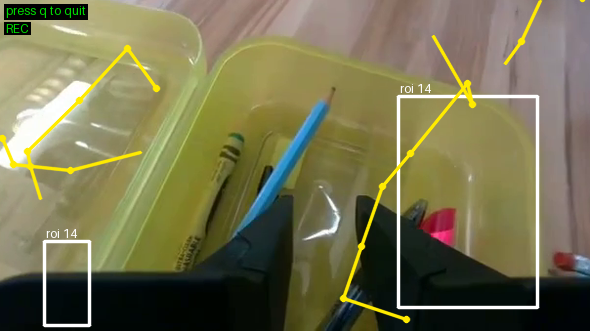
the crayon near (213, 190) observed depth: 14 cm
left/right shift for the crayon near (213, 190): left 5 cm
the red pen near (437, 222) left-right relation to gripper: right
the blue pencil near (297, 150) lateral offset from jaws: left 1 cm
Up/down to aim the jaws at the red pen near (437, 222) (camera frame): down
